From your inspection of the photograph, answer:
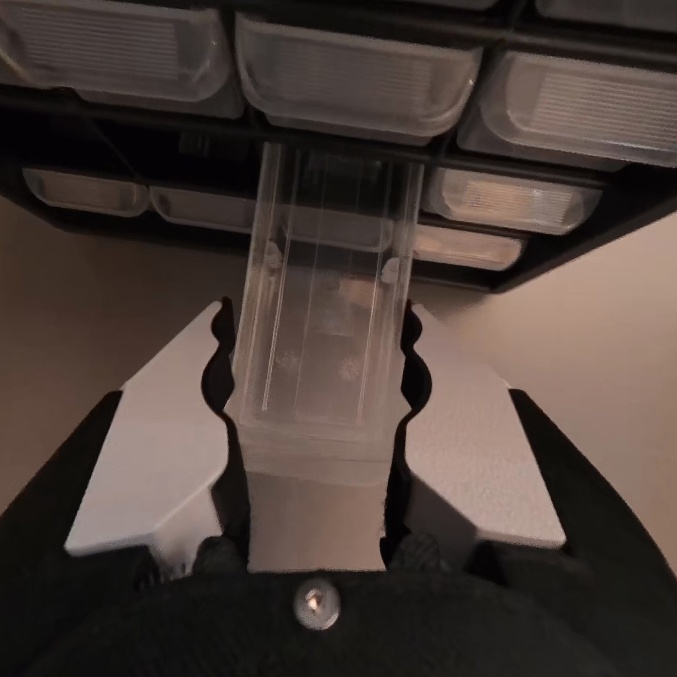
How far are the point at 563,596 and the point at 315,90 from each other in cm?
10.9

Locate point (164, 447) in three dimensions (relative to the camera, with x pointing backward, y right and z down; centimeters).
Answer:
(-7.5, -3.4, 2.1)

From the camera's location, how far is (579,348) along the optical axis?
0.782 feet

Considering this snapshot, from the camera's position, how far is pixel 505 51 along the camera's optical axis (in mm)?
85

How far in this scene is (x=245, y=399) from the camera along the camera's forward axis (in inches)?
5.65

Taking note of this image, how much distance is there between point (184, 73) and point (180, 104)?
30 mm

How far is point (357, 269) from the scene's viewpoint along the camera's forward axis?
0.501 ft

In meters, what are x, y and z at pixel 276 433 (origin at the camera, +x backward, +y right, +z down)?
(-0.145, -0.024, 0.035)

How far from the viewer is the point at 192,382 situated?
0.09m

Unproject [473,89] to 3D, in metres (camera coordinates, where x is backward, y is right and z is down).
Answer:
(-0.098, 0.033, -0.062)

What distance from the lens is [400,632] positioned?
0.159 ft

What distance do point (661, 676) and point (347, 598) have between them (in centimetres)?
3.8

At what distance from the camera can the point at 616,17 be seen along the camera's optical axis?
77mm

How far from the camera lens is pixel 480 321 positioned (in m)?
0.24

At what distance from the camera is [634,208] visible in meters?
0.12
